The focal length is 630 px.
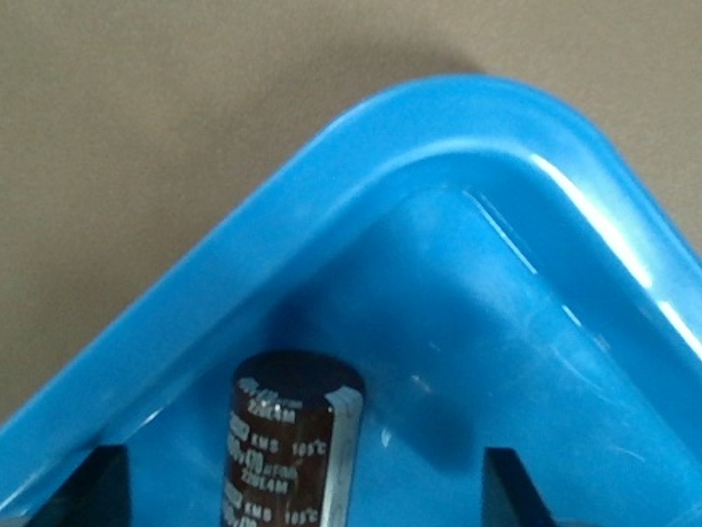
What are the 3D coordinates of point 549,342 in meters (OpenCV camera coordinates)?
(0.049, 0.019, 0.154)

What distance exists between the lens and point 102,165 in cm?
14.4

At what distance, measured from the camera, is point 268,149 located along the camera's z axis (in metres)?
0.143

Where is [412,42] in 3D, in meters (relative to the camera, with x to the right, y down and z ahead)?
(0.014, -0.049, 0.137)

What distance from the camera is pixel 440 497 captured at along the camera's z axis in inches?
6.51

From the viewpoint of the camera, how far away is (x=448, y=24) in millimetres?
136

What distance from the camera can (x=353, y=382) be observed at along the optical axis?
5.62 inches

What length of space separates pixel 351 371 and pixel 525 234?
5.1 cm

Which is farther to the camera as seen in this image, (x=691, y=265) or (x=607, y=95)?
(x=607, y=95)

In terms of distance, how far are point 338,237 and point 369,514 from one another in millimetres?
79

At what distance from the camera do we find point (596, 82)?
0.140 metres

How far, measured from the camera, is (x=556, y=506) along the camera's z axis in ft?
0.546

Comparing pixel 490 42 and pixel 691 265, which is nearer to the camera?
pixel 691 265

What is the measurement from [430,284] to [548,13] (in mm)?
66

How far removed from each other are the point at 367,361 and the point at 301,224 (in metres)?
0.052

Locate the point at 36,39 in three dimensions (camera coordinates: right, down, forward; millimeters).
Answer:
(-70, -50, 136)

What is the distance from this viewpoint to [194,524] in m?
0.167

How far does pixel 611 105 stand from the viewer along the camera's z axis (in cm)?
14.2

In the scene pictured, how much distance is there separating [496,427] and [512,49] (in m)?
0.092

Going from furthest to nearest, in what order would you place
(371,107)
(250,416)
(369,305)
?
1. (369,305)
2. (250,416)
3. (371,107)

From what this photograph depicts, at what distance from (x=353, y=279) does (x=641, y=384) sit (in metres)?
0.075

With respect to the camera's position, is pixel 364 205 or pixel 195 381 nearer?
pixel 364 205

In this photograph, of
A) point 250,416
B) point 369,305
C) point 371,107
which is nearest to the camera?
point 371,107
